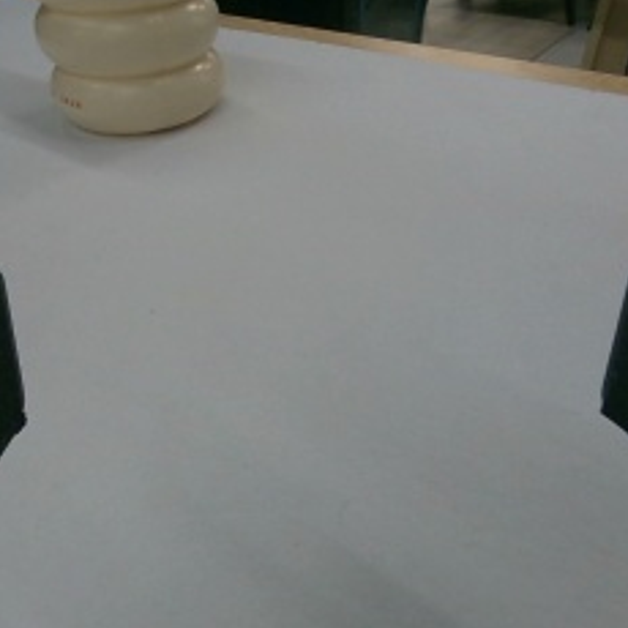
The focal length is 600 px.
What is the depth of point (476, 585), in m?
0.132
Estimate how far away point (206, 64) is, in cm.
33.6
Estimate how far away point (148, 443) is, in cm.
16.8
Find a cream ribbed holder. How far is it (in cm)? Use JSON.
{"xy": [126, 25], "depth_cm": 29.9}
